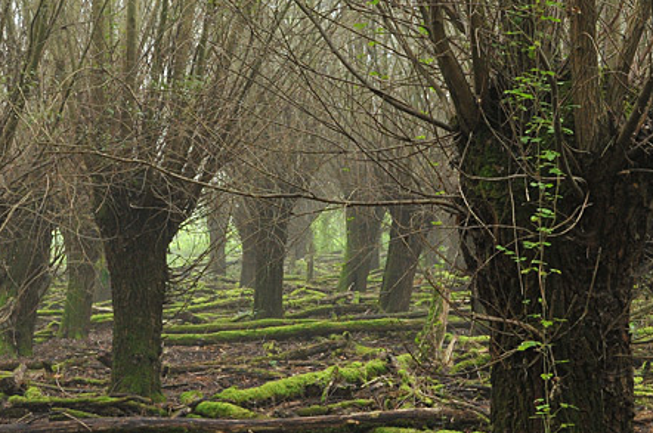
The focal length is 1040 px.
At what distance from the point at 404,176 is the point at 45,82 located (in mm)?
4593

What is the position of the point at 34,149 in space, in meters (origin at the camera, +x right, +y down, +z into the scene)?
(-2.45, -0.57, 9.16)

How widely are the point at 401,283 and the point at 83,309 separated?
4784 millimetres

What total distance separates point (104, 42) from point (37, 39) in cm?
75

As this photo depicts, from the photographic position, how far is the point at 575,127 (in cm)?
443

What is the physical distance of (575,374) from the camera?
448 cm

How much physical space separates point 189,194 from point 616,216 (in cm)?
583

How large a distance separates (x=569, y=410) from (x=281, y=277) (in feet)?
40.2

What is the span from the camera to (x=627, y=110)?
452cm

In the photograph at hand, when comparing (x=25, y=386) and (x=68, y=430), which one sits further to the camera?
(x=25, y=386)

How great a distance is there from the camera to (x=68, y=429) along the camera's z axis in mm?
8562

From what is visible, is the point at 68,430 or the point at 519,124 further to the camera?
the point at 68,430

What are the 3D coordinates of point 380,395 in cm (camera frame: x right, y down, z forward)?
(54, 176, 1035)

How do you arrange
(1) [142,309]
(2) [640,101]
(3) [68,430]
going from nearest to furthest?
(2) [640,101] → (3) [68,430] → (1) [142,309]

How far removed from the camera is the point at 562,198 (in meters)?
4.46

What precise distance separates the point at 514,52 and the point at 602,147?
0.56 m

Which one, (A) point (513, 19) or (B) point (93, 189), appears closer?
(A) point (513, 19)

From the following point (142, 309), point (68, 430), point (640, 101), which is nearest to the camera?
point (640, 101)

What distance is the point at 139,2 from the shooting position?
9.89 meters

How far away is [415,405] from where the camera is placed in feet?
30.7

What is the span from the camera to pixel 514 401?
4.60 m

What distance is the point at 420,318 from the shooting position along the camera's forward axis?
15.4m

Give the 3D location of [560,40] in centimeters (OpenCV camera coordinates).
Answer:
(104, -78, 453)
